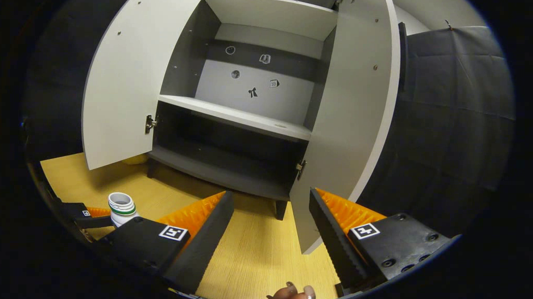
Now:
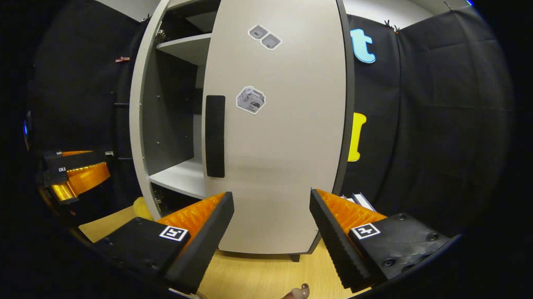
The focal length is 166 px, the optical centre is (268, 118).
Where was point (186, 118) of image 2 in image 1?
[199, 61]
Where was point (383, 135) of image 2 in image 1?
hidden
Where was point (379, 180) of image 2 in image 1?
hidden
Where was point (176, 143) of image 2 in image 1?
[186, 77]
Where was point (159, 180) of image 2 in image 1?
[165, 97]
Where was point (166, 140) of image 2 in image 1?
[181, 70]
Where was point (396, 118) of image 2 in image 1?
hidden
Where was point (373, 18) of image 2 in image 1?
hidden
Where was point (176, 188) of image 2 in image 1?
[182, 103]
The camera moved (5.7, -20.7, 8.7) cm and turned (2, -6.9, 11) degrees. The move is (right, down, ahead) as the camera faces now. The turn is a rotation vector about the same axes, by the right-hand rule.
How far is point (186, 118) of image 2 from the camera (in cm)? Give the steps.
Same point in image 1: (199, 61)
Lens distortion: too large to triangulate
Depth ≈ 59.1 cm
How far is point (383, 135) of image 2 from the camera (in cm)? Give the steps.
Same point in image 1: hidden, so can't triangulate
Depth ≈ 81.7 cm
